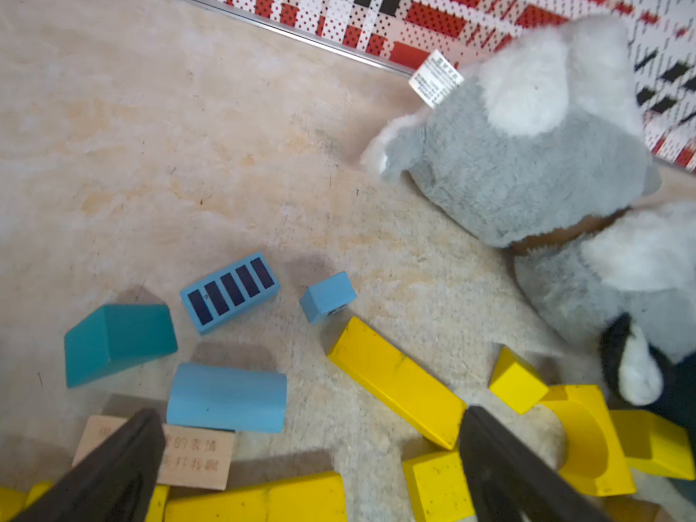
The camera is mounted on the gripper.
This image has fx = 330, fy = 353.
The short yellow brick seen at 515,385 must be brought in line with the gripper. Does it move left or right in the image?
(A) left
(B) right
A
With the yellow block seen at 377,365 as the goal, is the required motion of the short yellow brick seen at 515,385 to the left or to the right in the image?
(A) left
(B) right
A
